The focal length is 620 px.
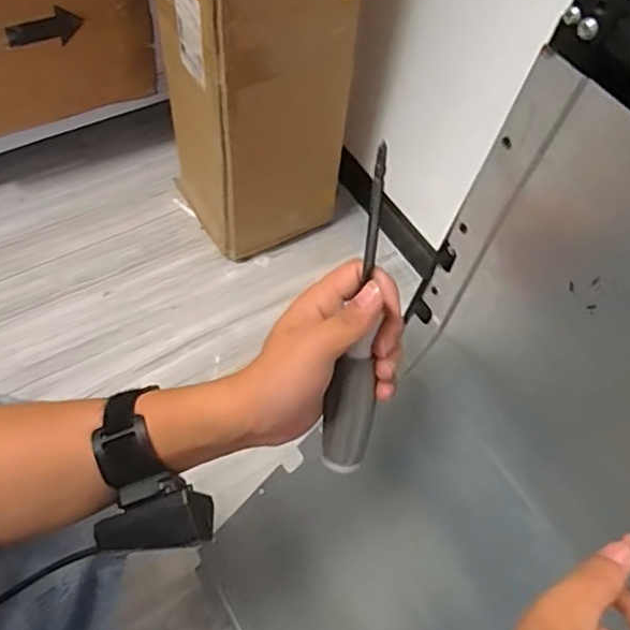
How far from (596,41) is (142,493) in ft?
1.096

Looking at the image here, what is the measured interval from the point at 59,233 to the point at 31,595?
0.697 meters

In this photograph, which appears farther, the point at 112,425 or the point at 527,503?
the point at 527,503

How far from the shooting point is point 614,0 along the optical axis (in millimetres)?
248

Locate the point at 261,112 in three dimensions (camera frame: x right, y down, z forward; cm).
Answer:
(-7.1, -26.5, 78.2)

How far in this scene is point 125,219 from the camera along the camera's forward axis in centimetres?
103.1

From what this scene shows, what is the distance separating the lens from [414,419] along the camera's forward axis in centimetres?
51.2

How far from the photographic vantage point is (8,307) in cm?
91.1

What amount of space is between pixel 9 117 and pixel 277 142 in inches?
15.96

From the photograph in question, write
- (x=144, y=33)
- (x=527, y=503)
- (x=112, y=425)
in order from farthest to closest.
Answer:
(x=144, y=33)
(x=527, y=503)
(x=112, y=425)

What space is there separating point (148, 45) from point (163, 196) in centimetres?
26.3

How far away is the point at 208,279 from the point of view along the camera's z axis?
98.9 centimetres

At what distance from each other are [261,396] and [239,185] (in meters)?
0.583

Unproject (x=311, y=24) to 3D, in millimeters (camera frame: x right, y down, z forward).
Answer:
(-6, -342, 706)

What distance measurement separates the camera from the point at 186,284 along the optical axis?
97.7cm

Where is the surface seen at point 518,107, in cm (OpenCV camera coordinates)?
(9.6, -10.0, 29.7)

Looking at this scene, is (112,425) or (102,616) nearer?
(112,425)

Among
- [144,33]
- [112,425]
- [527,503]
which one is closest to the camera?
[112,425]

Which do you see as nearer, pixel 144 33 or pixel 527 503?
pixel 527 503

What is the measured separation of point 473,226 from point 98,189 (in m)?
0.848

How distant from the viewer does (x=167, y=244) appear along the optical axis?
1019mm

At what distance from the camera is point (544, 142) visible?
11.72 inches

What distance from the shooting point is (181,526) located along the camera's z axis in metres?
0.368
